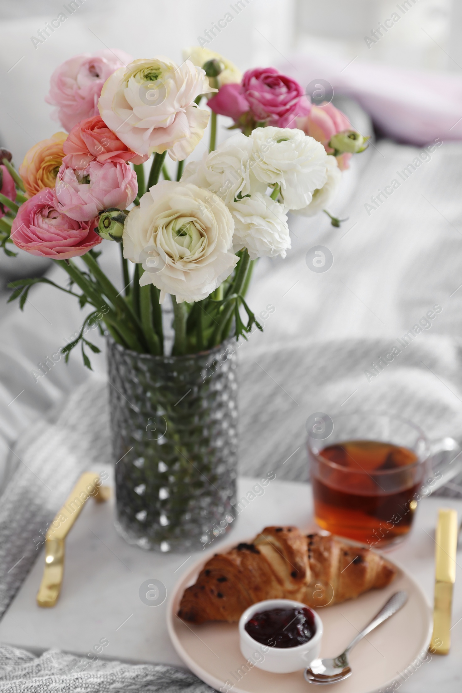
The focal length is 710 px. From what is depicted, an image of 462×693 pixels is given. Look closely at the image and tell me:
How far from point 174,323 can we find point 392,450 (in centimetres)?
29

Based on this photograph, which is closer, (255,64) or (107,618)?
(107,618)

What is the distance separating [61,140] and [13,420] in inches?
19.4

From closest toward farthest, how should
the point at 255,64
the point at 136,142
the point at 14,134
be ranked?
the point at 136,142, the point at 14,134, the point at 255,64

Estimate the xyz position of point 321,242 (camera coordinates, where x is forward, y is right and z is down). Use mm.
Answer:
(1437, 184, -211)

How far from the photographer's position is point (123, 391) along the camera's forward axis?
657 millimetres

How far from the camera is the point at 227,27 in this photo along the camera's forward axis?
2.52m

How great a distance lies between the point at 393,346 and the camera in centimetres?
104

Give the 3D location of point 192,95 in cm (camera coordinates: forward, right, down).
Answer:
(45, -2, -16)

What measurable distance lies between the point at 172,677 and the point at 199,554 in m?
0.14

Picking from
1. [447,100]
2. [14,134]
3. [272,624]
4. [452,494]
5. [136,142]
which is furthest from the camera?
[447,100]

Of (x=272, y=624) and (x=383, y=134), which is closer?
(x=272, y=624)

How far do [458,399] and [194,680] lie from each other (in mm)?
537

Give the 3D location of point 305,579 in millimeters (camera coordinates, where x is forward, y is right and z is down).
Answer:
(607, 64, 199)

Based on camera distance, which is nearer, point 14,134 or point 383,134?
point 14,134

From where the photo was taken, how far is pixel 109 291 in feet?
1.94

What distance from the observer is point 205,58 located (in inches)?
22.6

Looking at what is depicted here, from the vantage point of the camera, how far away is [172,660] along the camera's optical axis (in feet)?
1.97

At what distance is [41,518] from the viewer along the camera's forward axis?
775mm

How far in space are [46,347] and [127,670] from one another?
550mm

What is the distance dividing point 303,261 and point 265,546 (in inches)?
32.5

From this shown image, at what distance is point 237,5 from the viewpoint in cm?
240

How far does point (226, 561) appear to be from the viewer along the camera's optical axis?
2.00 feet
